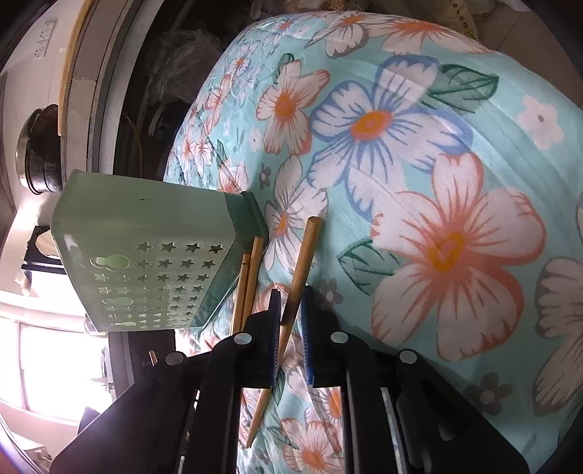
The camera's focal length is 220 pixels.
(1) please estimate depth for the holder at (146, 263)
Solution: The holder at (146, 263) appears at a camera distance of 12.5cm.
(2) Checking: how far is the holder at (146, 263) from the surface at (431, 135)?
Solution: Taking depth into account, the holder at (146, 263) and the surface at (431, 135) are 16.5cm apart.
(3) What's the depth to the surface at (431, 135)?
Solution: The estimated depth of the surface at (431, 135) from the camera is 5.8cm.
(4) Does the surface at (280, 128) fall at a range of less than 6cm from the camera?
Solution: No.
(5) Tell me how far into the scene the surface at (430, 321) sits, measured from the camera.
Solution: The distance from the camera to the surface at (430, 321) comes out to 6.1cm.
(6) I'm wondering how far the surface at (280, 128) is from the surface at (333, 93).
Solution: The distance from the surface at (333, 93) to the surface at (280, 128) is 4.5cm.
